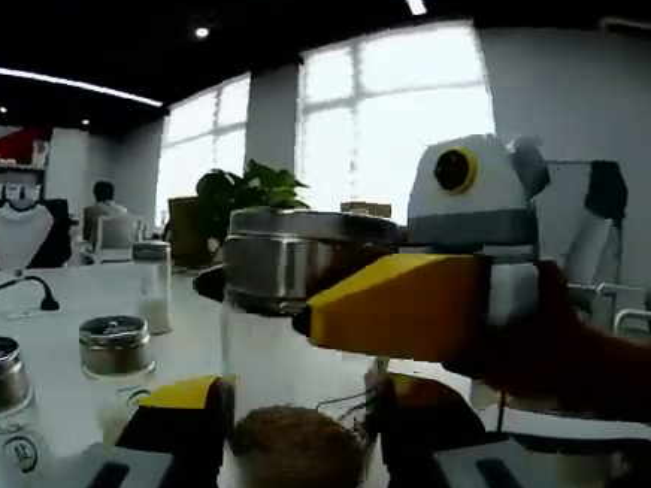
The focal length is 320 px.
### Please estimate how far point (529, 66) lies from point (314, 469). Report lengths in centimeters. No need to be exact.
About 271 centimeters, straight-line.

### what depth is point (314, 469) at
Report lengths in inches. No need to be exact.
Roughly 3 inches.

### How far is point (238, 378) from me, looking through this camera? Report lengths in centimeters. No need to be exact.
About 9 centimeters.

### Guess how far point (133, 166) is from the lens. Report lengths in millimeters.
4152 millimeters or so.

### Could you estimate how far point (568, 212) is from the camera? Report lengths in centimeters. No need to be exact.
About 152 centimeters.

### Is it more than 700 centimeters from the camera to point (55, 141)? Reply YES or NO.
NO

